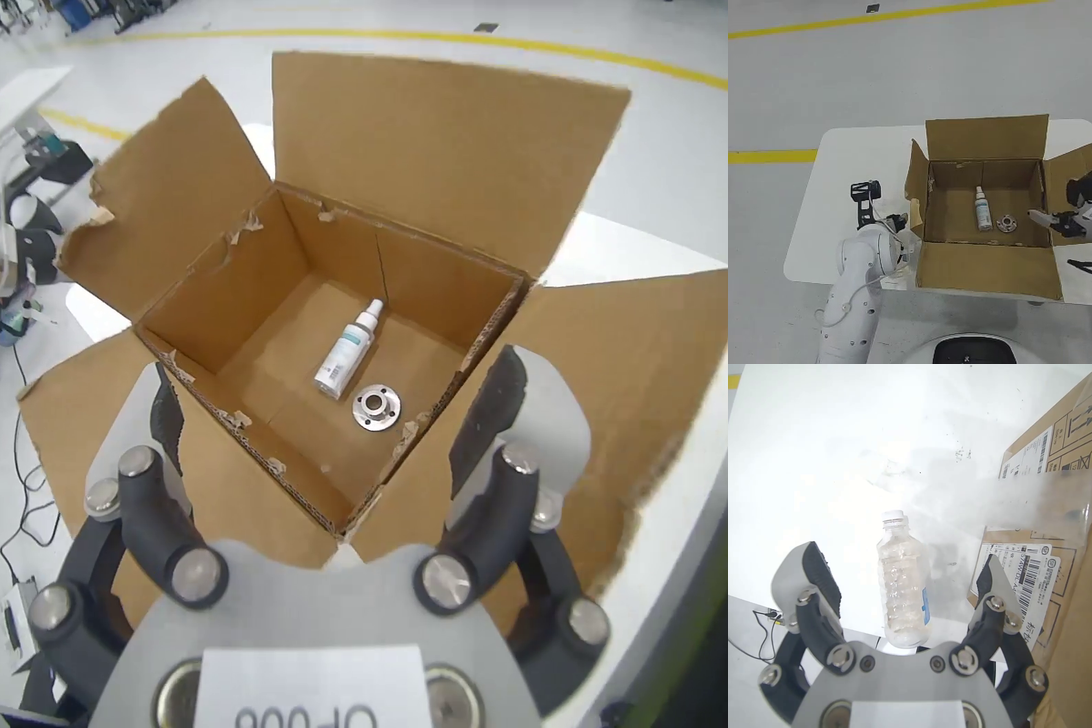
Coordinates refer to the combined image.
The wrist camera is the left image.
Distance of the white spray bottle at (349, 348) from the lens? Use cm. roughly 39.9cm
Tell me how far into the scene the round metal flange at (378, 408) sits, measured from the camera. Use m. roughly 0.393m
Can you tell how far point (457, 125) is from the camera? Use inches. roughly 9.1in
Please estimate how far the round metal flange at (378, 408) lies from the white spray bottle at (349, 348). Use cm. roughly 7.7cm
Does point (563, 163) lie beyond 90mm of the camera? yep
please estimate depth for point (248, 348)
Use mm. roughly 468mm
